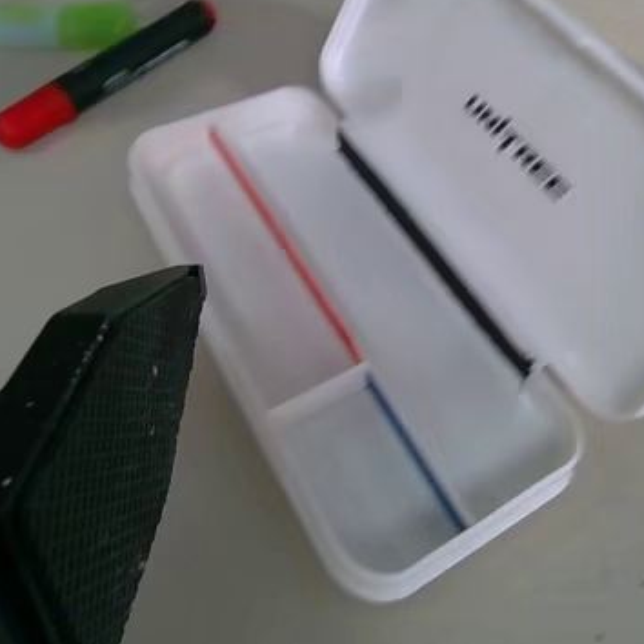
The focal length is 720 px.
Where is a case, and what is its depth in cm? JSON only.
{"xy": [444, 251], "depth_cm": 25.0}
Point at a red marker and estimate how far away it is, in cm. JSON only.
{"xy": [57, 102], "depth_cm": 28.4}
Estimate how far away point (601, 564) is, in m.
0.20
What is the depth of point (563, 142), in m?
0.22
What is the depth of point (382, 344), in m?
0.23
